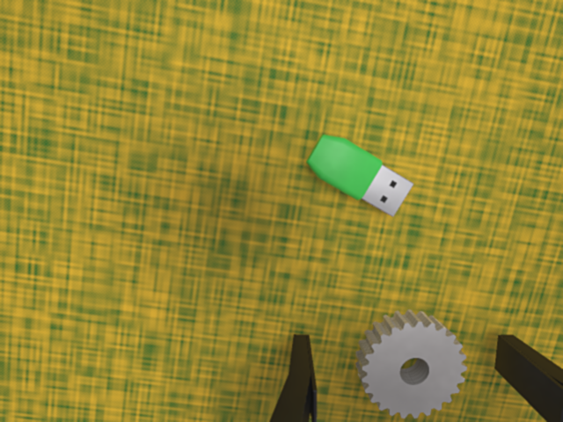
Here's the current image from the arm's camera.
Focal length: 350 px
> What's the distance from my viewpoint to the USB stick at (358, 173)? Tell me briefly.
Its depth is about 10.4 centimetres.
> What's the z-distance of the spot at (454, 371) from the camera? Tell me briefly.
Around 11.5 centimetres.
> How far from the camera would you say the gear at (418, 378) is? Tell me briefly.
Depth: 11.7 centimetres.
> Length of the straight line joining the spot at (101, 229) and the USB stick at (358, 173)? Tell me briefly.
About 8.2 centimetres.
